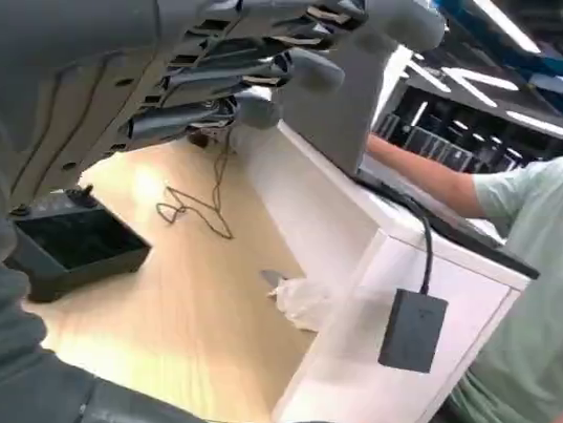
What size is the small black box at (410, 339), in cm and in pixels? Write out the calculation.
Actual size ~ 6.5 cm
Opposite edges: (403, 368), (422, 295)
Size in the image = sqrt((422 - 403)**2 + (368 - 295)**2) = 75 px
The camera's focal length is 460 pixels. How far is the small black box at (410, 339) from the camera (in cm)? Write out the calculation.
Depth = focal length * actual size / size in the image = 460 * 6.5 / 75 = 39.9 cm
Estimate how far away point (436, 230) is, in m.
0.430
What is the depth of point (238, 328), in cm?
59.2
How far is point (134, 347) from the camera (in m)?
0.453
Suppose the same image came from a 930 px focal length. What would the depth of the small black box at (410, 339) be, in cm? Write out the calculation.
Depth = focal length * actual size / size in the image = 930 * 6.5 / 75 = 80.6 cm
